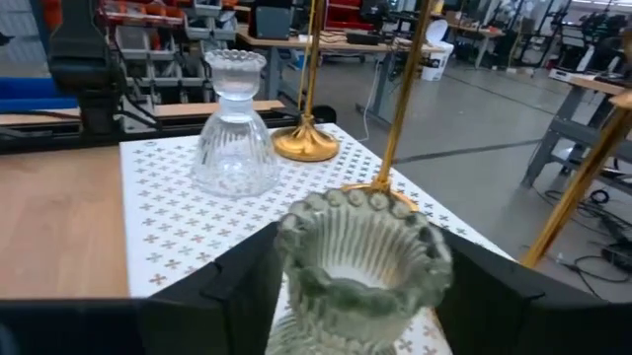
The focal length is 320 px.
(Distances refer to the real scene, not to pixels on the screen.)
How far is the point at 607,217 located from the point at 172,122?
9.069ft

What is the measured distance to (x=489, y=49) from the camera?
5.597 meters

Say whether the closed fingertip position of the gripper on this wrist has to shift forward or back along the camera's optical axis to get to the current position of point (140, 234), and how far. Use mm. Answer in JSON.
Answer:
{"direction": "forward", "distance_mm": 76}

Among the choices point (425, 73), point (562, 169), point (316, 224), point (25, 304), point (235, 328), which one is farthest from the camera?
point (425, 73)

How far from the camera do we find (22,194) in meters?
0.399

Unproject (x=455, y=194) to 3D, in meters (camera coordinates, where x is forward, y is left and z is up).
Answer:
(2.210, -0.961, -0.111)

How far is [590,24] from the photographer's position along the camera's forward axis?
168.86 inches

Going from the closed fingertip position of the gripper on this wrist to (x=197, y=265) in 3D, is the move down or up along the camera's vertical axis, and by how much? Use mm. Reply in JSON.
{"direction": "down", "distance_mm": 28}

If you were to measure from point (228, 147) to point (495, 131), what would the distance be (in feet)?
12.067

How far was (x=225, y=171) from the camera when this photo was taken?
240mm

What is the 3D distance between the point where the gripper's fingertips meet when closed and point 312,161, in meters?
0.179

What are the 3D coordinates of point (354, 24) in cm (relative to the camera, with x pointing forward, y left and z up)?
(428.5, -49.6, 208.8)

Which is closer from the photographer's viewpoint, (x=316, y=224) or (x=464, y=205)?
(x=316, y=224)

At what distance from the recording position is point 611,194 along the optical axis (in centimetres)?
240.6

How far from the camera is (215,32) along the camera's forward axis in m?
1.881

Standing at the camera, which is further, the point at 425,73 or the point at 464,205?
the point at 425,73

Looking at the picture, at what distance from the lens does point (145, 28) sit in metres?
1.794

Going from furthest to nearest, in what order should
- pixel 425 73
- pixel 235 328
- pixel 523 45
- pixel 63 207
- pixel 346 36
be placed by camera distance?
pixel 523 45 → pixel 425 73 → pixel 346 36 → pixel 63 207 → pixel 235 328

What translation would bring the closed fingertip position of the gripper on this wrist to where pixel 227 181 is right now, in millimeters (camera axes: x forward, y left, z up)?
(126, 77, 16)

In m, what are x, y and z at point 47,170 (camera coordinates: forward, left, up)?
(0.450, 0.384, 0.012)

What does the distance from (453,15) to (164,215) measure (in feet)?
19.999

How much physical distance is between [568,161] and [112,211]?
2869mm

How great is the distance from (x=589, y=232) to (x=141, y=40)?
2953mm

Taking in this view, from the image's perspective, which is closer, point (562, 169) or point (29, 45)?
point (29, 45)

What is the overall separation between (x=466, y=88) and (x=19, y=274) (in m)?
5.284

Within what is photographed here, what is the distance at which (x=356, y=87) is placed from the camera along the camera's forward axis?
4.059m

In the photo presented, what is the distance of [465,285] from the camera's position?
0.249 ft
